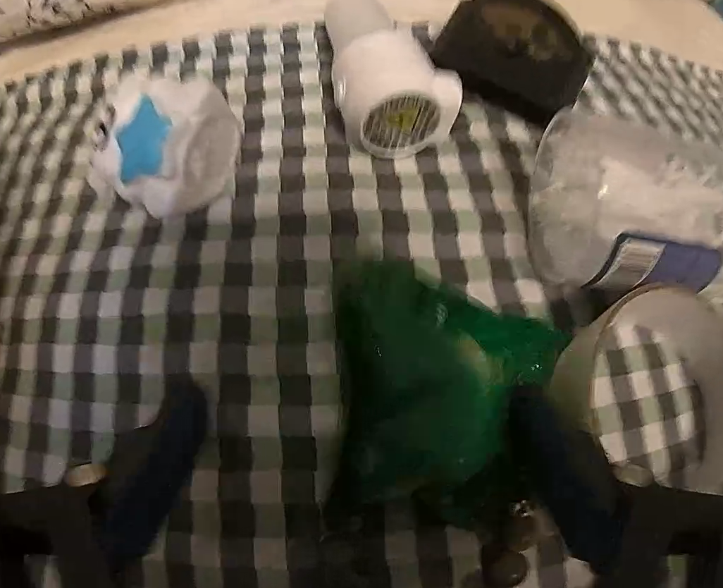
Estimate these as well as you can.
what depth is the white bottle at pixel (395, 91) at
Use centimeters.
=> Approximately 14.7 centimeters.
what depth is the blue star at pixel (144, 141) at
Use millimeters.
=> Approximately 126 millimeters.
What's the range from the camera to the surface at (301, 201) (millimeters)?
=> Approximately 162 millimeters.
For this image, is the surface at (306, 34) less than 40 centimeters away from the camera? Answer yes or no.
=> Yes.
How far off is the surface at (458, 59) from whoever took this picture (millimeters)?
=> Approximately 174 millimeters.
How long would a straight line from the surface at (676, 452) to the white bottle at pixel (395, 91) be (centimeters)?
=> Approximately 17.0 centimeters.
